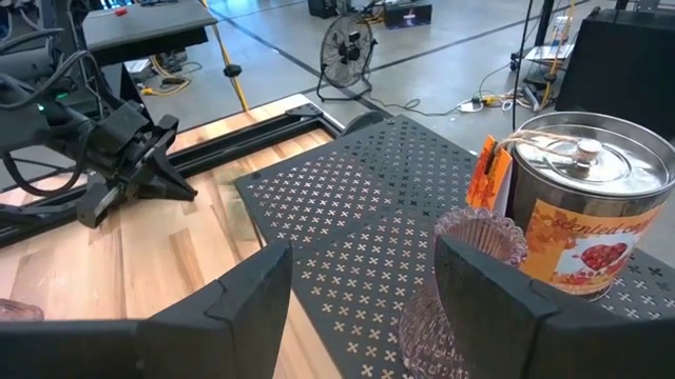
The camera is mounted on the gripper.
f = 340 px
gripper lateral delta to the orange label near column 580, row 243 (centimetres; use signs: + is left): -11.6
fingertip advance needed to reach the orange label near column 580, row 243 (centimetres): 5.9
